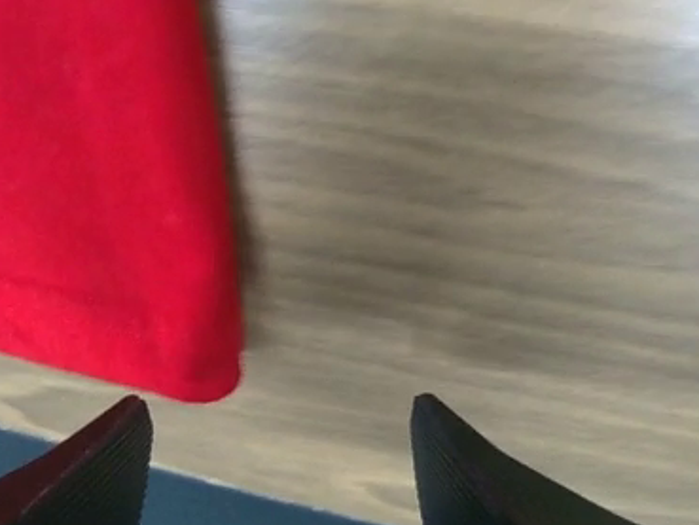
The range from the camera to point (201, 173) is 5.6in.
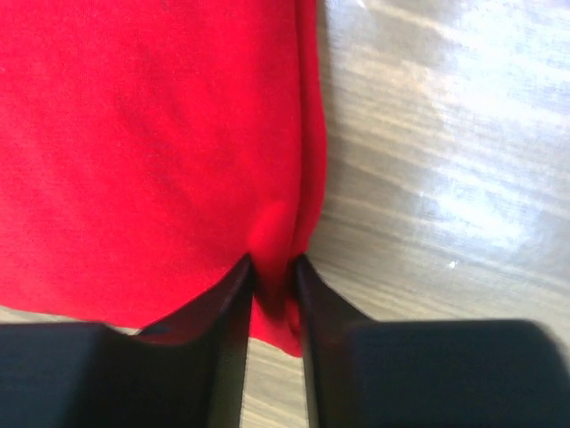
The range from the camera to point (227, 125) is 4.8in.
